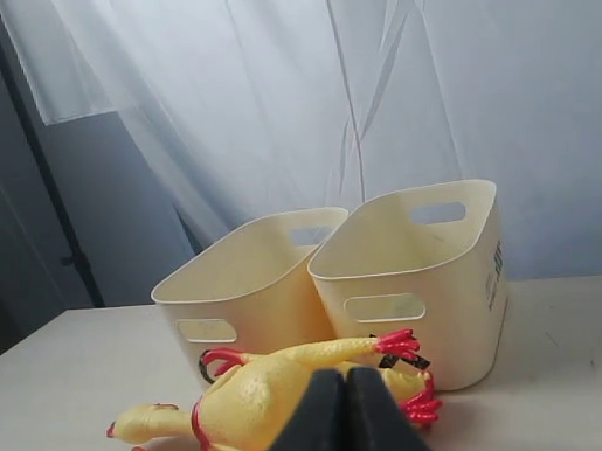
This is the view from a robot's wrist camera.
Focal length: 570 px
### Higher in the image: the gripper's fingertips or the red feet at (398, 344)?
The red feet at (398, 344).

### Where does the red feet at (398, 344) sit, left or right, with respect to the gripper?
Right.

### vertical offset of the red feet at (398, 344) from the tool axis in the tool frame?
Down: 0.151 m.

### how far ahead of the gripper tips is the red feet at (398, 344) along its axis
0.302 m.

